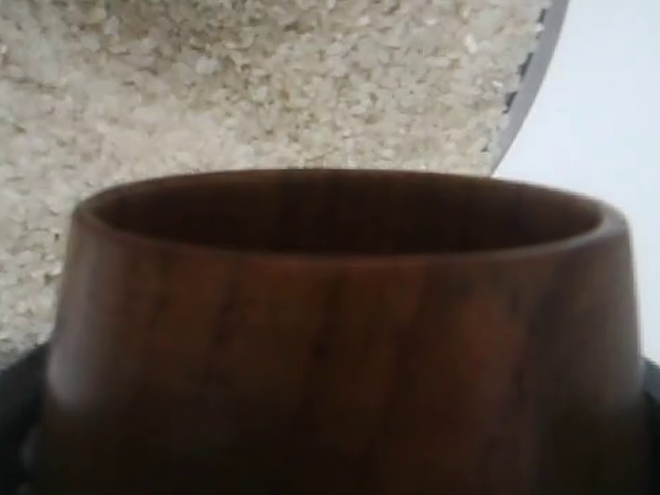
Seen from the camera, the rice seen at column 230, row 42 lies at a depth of 18 centimeters.
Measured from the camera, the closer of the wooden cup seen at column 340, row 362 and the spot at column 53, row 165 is the wooden cup seen at column 340, row 362.
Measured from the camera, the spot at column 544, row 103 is 24 centimeters away.
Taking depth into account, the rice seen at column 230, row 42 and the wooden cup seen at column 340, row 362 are 13 centimeters apart.
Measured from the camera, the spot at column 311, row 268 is 7 centimeters away.
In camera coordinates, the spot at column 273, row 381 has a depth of 7 centimeters.
